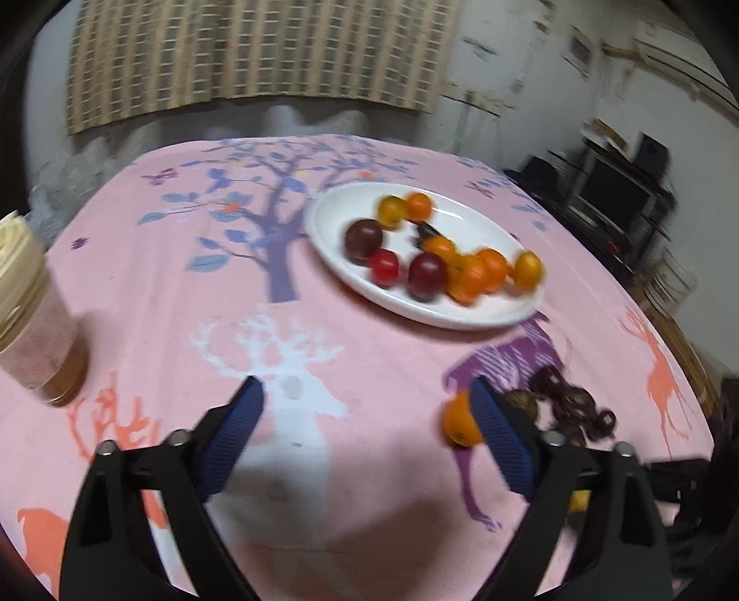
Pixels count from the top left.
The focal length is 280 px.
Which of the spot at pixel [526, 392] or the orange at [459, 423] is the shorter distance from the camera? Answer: the orange at [459, 423]
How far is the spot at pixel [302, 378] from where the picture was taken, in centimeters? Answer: about 17.8 centimeters
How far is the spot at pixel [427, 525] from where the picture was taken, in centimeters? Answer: about 12.1 centimeters
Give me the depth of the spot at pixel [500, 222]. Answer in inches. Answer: about 16.9 inches
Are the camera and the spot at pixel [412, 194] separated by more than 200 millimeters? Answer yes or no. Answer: yes
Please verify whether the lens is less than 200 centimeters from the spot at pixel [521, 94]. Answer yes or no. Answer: yes
